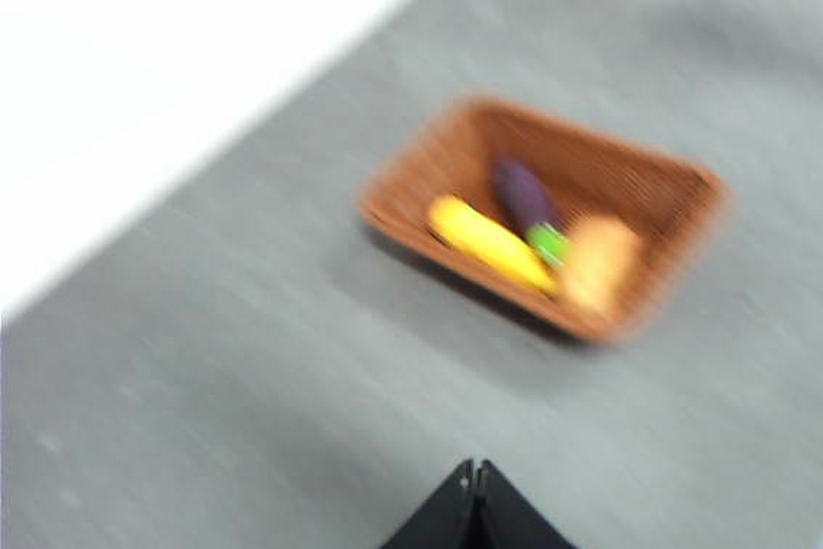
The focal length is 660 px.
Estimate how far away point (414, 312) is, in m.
0.610
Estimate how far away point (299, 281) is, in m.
0.663
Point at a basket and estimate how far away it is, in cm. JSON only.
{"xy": [665, 196], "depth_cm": 58.6}
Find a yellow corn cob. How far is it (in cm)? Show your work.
Pixel: (469, 231)
Opposite edges: (483, 262), (505, 228)
Apparent size = √((505 − 483)² + (262 − 228)²) = 40 px
Physical size ≈ 3.8 cm
Depth = focal length × physical size / apparent size = 660 × 3.8 / 40 = 62.7 cm
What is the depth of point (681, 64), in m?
0.744
